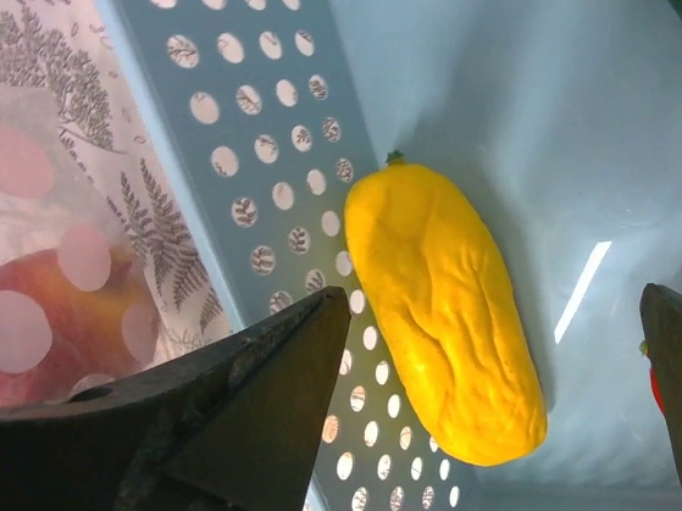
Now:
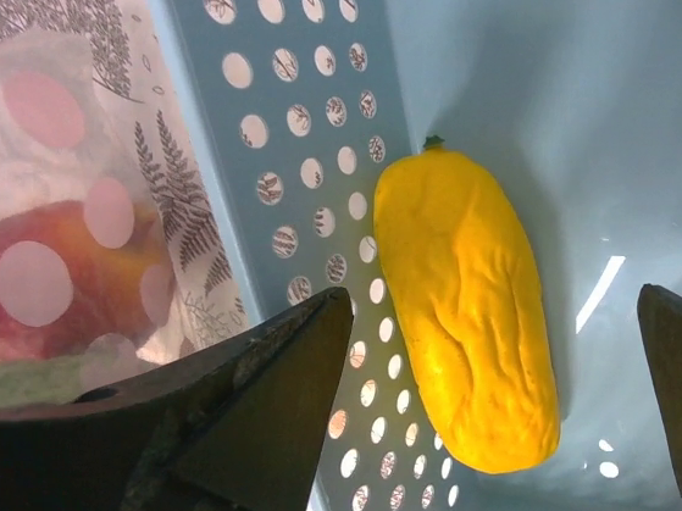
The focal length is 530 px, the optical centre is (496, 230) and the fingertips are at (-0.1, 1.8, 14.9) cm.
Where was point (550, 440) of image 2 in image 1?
[537, 428]
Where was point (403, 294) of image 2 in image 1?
[379, 299]
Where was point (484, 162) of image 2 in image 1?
[444, 171]
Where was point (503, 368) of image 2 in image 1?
[481, 361]
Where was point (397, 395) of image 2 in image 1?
[387, 400]
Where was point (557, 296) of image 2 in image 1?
[527, 287]
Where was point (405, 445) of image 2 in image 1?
[400, 448]
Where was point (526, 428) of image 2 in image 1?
[511, 417]
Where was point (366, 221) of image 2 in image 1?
[340, 236]
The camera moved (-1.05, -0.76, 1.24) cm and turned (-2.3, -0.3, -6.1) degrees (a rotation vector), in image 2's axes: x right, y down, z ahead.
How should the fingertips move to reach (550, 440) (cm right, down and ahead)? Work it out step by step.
In image 1: (537, 428)
Lens distortion: small
Corrected for the turn = (537, 428) rotated by (2.3, 0.3, 6.1) degrees = (519, 408)
Parallax in y = 408 - 440 = -32 px
Pixels from centre = 408 - 230 = 178 px
Depth = (focal length · move down - pixels from centre · move ahead) / parallax = (530 · (-0.76) - 178 · 1.24) / (-32) = (-402.8 - 220.72) / (-32) = -623.52 / (-32) = 19.5 cm
Right of the camera = (x - centre x) · depth / focal length = (550 - 496) · 19.5 / 530 = 2.0 cm
Down from the camera = (y - centre y) · depth / focal length = (440 - 230) · 19.5 / 530 = 7.7 cm
Offset = (right, down, depth) - fingertips = (2.0, 7.7, 19.5) - (-0.1, 1.8, 14.9) = (2.1, 5.9, 4.6) cm
Between the fingers? no
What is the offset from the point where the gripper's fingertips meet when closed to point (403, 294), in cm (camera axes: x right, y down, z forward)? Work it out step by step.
In image 1: (379, 299)
Lens distortion: small
Corrected for the turn = (379, 299) rotated by (2.3, 0.3, 6.1) degrees = (377, 265)
Parallax in y = 265 - 294 = -29 px
Pixels from centre = 265 - 230 = 35 px
Depth = (focal length · move down - pixels from centre · move ahead) / parallax = (530 · (-0.76) - 35 · 1.24) / (-29) = (-402.8 - 43.4) / (-29) = -446.2 / (-29) = 15.4 cm
Right of the camera = (x - centre x) · depth / focal length = (403 - 496) · 15.4 / 530 = -2.7 cm
Down from the camera = (y - centre y) · depth / focal length = (294 - 230) · 15.4 / 530 = 1.9 cm
Offset = (right, down, depth) - fingertips = (-2.7, 1.9, 15.4) - (-0.1, 1.8, 14.9) = (-2.6, 0.1, 0.5) cm
Between the fingers? maybe
